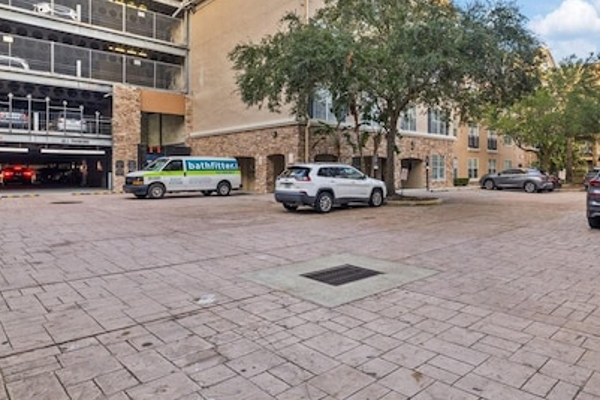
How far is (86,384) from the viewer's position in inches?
131

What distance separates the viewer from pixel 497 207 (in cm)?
1595

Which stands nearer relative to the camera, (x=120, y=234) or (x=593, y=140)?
(x=120, y=234)

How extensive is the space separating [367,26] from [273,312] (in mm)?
15830

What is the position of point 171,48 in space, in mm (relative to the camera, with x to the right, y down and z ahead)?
(-8700, -10541, 31223)

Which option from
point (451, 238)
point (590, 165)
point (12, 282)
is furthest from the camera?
point (590, 165)

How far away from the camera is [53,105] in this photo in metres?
29.0

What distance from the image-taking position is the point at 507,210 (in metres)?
14.7

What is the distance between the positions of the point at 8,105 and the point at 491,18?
25.7 meters

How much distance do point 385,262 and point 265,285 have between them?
2.08m

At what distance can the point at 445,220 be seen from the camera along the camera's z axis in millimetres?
11924

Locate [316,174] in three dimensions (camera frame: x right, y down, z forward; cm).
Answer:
(60, -85, 1421)

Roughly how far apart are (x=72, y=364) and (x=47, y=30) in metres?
30.3

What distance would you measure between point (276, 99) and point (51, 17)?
17.6m

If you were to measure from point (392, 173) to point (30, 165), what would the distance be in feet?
106

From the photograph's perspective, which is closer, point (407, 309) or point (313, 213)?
point (407, 309)

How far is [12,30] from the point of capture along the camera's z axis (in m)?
28.1

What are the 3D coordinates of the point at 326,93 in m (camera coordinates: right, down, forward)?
(1.31, -4.87, 19.72)

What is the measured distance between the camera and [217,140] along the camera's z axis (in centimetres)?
2845

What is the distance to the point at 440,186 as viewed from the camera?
31.2 meters

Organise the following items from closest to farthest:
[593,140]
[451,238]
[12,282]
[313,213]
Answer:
[12,282] < [451,238] < [313,213] < [593,140]

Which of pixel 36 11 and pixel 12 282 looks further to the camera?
pixel 36 11

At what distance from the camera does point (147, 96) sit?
29917 mm
